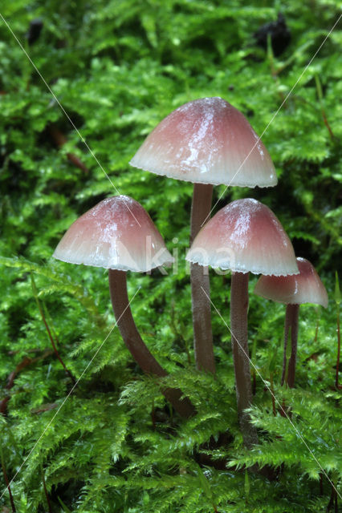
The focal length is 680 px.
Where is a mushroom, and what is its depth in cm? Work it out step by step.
Location: (205, 164)
Edges: (202, 369), (207, 99)
Size in pixels = √((207 − 202)² + (369 − 99)²) = 270 px
Real size ≈ 6.0 cm
Distance = focal length × real size ÷ size in pixels = 680 × 6.0 ÷ 270 = 15.1 cm
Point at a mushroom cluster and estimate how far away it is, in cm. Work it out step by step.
Location: (213, 241)
Edges: (177, 109), (246, 446)
Size in pixels = √((246 − 177)² + (446 − 109)²) = 344 px
Real size ≈ 7.6 cm
Distance = focal length × real size ÷ size in pixels = 680 × 7.6 ÷ 344 = 15.0 cm
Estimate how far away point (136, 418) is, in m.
0.17
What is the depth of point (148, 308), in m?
0.21
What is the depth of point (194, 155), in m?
0.15
